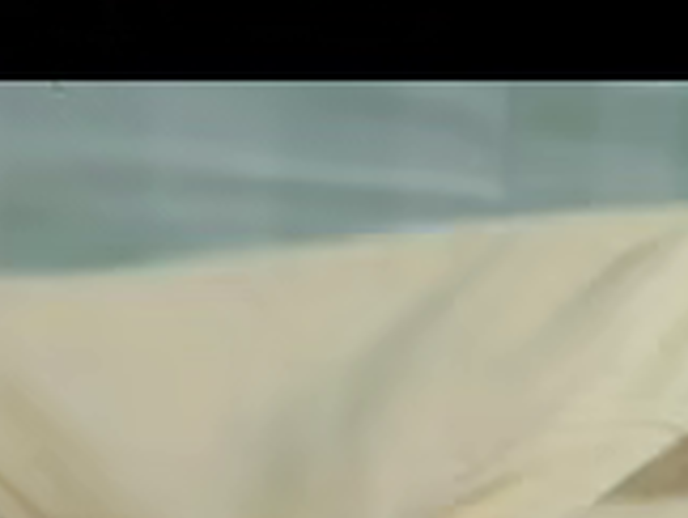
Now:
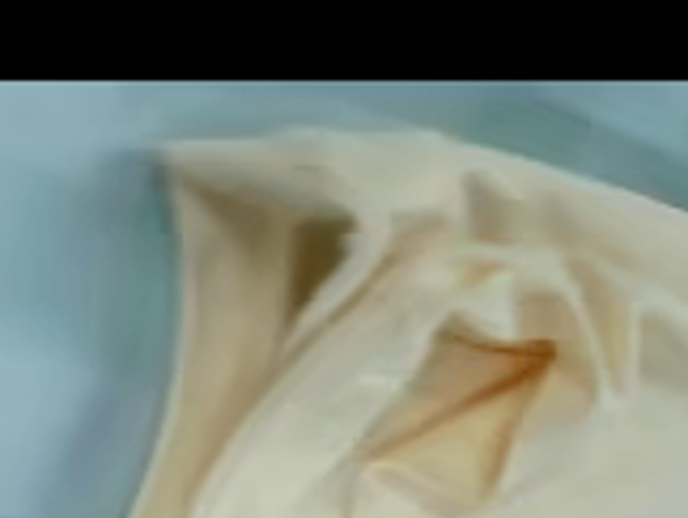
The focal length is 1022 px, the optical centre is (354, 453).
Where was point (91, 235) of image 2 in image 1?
out of view
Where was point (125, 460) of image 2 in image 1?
out of view
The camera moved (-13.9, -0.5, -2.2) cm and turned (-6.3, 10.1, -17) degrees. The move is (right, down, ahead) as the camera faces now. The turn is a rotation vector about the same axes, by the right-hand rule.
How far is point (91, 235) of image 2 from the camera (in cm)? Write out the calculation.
Same point in image 1: out of view, so can't triangulate
Estimated depth ~ 21.7 cm
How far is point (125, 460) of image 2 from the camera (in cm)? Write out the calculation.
Same point in image 1: out of view, so can't triangulate
Estimated depth ~ 24.4 cm
